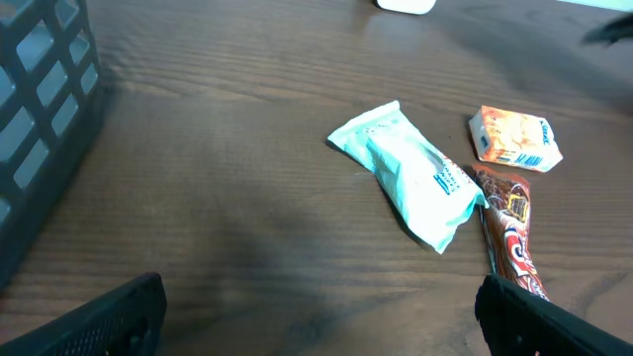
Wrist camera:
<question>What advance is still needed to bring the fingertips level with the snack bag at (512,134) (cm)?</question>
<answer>about 21.2 centimeters</answer>
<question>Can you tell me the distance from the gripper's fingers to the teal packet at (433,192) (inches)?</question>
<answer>about 6.3 inches</answer>
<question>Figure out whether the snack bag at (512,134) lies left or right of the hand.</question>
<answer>right</answer>
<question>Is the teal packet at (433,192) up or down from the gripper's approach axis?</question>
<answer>down</answer>
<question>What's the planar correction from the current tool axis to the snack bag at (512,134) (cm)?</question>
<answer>right by 18.0 centimeters, down by 2.1 centimeters</answer>
